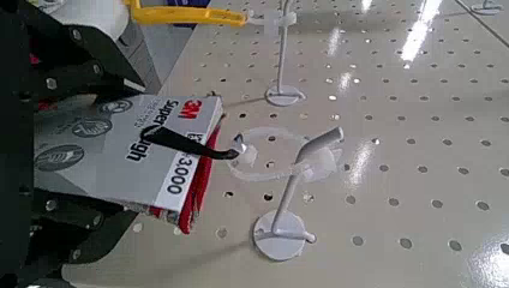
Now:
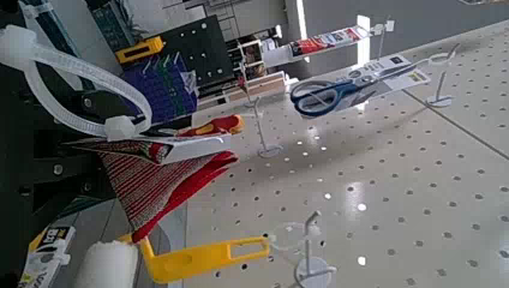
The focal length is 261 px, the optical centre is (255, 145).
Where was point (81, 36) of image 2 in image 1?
out of view
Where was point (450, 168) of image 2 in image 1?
[459, 58]
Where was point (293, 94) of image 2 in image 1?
out of view
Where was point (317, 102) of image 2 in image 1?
out of view
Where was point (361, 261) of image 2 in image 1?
[331, 96]
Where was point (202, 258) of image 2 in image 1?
[182, 12]
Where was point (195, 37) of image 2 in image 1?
out of view
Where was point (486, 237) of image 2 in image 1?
[460, 106]
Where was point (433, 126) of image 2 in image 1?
[464, 28]
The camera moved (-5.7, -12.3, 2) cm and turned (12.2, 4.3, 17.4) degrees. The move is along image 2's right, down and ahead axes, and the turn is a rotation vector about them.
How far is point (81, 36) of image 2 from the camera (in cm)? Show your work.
In image 1: out of view, so can't triangulate
Depth ≈ 202.5 cm
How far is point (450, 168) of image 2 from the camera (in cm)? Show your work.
In image 1: (459, 58)
Lens distortion: small
Corrected for the turn = (459, 58) rotated by (-12.2, -4.3, -17.4) degrees = (395, 71)
Shift in y = 71 − 168 = -97 px
Pixels from centre = 71 − 145 = -74 px
Depth = (focal length × move down − pixels from centre × move ahead) / shift = (261 × (-12.3) − (-74) × 2) / (-97) = (-3210.3 − (-148)) / (-97) = -3062.3 / (-97) = 31.6 cm
